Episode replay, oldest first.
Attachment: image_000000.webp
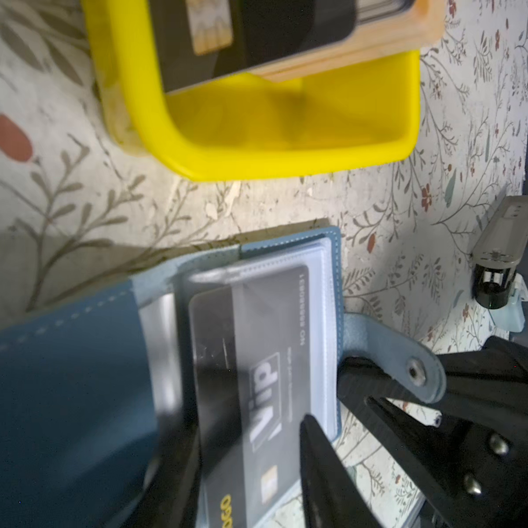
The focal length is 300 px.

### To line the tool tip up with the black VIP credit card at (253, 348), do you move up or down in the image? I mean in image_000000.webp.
up

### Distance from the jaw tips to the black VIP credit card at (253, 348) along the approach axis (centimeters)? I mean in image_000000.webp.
1.5 centimeters

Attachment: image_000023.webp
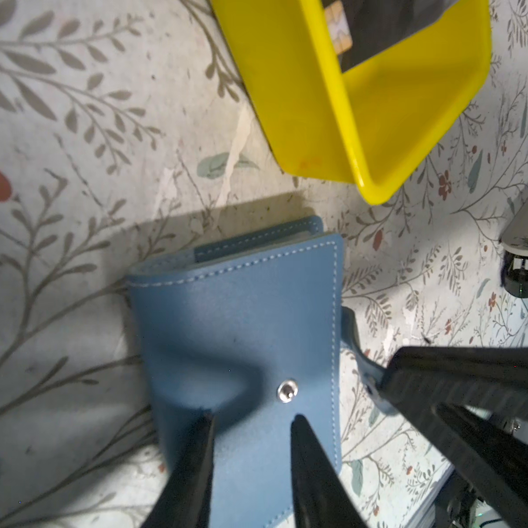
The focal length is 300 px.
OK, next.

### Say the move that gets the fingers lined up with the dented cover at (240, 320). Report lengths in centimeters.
0.3 centimeters left, then 3.5 centimeters up

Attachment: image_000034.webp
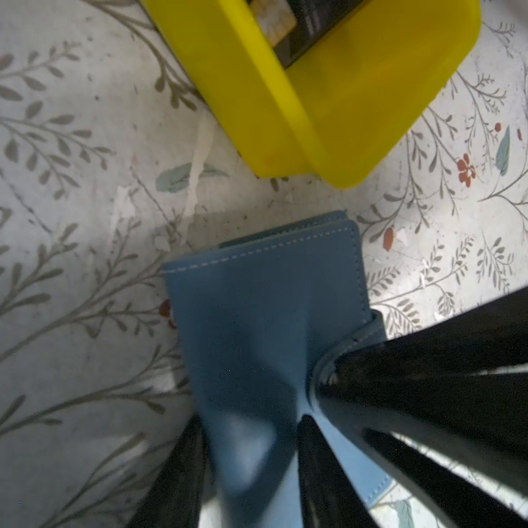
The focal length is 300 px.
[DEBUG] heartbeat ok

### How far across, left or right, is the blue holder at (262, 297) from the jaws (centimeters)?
0.4 centimeters right

